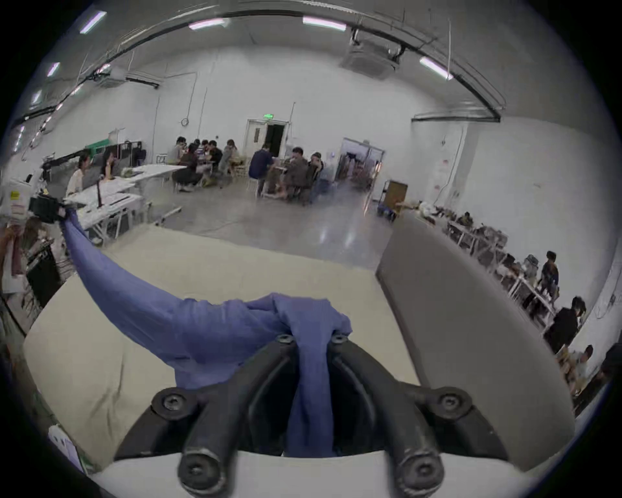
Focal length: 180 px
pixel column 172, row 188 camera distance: 358 centimetres
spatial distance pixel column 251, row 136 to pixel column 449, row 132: 787 centimetres
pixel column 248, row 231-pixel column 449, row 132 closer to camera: Pixel column 248, row 231
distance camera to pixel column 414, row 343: 71 centimetres
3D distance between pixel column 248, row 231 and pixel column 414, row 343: 243 centimetres
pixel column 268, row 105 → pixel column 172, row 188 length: 427 centimetres
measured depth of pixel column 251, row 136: 562 centimetres
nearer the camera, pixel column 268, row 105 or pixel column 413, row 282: Pixel column 413, row 282
